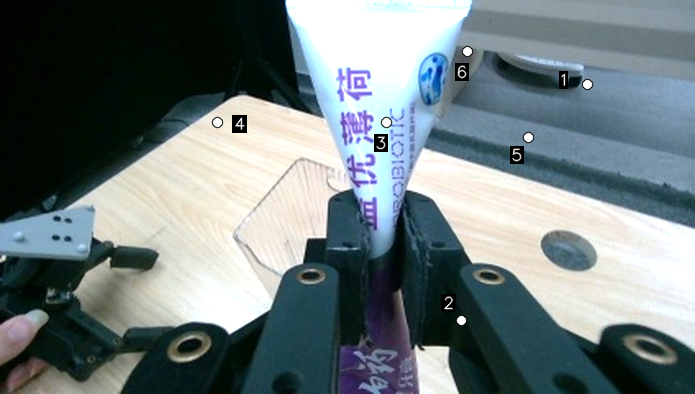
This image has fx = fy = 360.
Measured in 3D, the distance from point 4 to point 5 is 124.4 centimeters.
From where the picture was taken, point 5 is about 139.8 centimeters away.
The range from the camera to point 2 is 7.2 centimeters.
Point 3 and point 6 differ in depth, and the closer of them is point 3.
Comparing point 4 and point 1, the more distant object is point 1.
